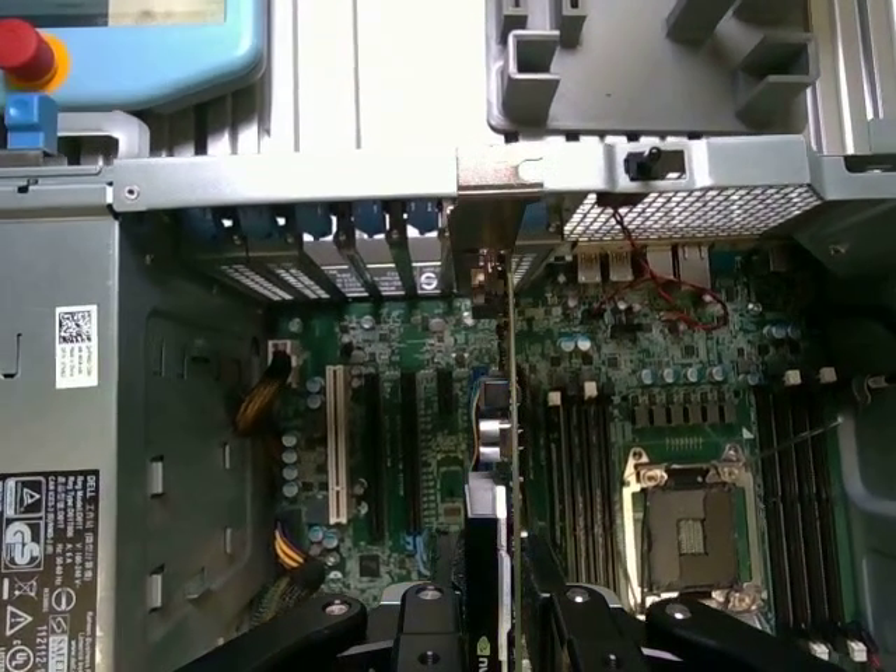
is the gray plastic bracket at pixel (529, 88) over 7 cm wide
no
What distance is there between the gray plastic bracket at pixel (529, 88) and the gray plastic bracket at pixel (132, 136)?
approx. 21.4 cm
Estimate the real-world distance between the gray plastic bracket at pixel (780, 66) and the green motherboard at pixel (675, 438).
approx. 23.5 cm
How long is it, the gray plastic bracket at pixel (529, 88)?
approx. 5.4 cm
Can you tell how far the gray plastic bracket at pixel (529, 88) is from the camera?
approx. 32.1 cm
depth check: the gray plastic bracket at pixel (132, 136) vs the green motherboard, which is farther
the green motherboard
